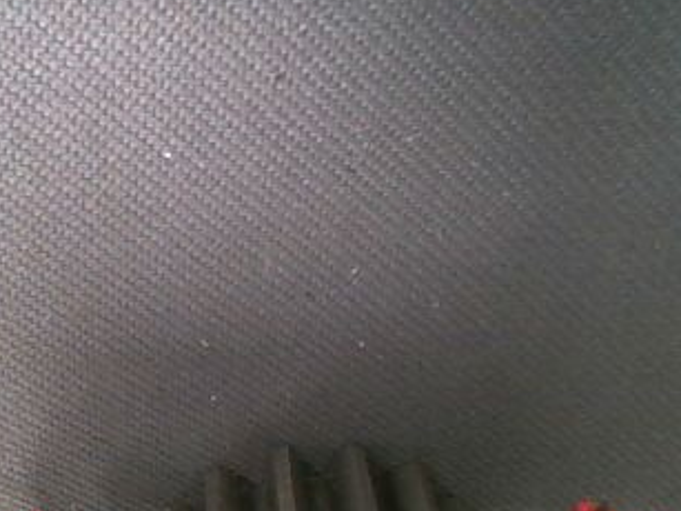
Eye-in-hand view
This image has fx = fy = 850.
Q1. The spot at pixel <473, 274> to the spot at pixel <544, 61>, how far, in m?
A1. 0.022 m

Q2. How far is it from the spot at pixel <655, 187> over to the spot at pixel <194, 454>, in m?
A2. 0.056 m

Q3. For this image, determine the depth of the spot at pixel <336, 403>. Measure in m.
A3. 0.095 m

Q4. How far back from the lens is the spot at pixel <369, 118>, in m?
A4. 0.078 m

Q5. How far from the camera would you say the spot at pixel <473, 274> is, in m?
A5. 0.089 m

